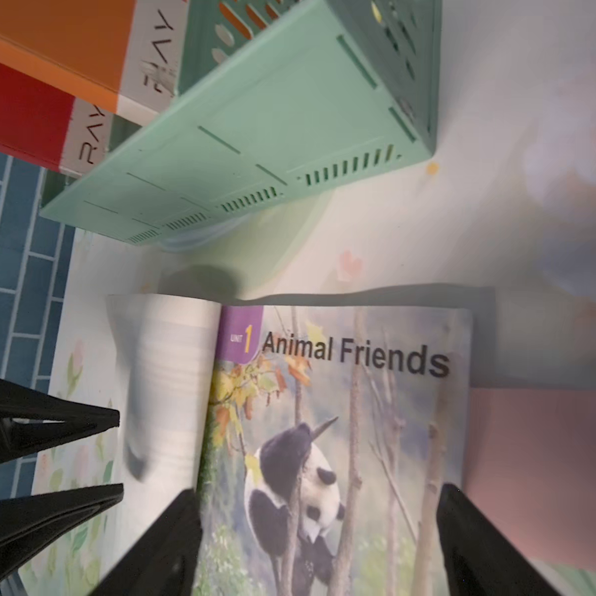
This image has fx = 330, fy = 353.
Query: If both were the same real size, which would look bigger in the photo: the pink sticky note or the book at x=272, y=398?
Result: The pink sticky note.
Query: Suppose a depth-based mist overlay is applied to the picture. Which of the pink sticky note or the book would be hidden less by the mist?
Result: The pink sticky note.
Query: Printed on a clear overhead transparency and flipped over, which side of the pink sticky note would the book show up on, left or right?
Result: Right.
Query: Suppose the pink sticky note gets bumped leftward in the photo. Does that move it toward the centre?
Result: Yes.
